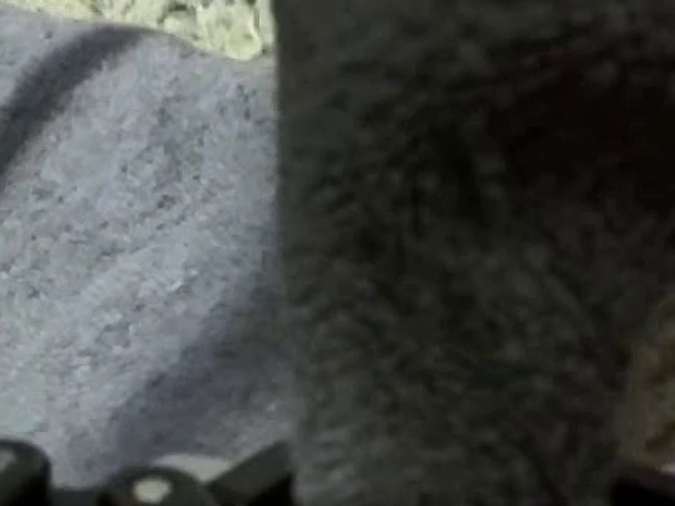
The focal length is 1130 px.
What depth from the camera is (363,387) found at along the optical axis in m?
0.107

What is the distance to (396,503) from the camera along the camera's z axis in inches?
4.20

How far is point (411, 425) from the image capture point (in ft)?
0.348

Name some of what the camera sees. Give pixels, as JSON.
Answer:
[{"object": "grey towel", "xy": [513, 230]}]

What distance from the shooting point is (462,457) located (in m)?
0.106
